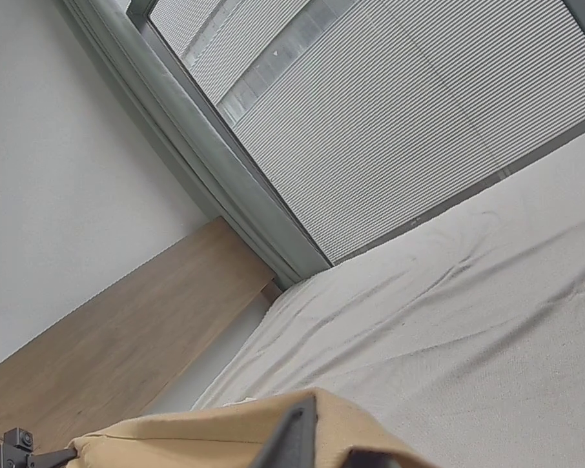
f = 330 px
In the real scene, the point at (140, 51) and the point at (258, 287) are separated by one hundred twenty-one centimetres, point to point.
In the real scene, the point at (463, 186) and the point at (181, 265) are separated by one hundred thirteen centimetres, point to point.
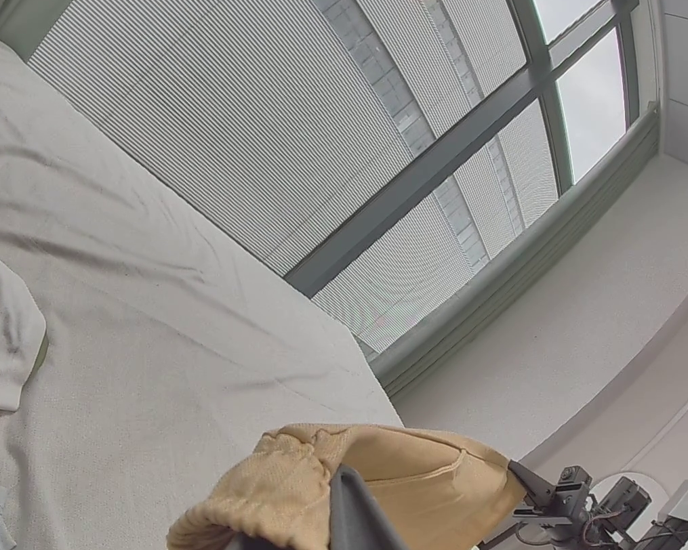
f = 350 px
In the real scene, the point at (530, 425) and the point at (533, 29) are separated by two hundred four centimetres, point to point.
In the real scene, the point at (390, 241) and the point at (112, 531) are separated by one hundred fifty-three centimetres, point to point.
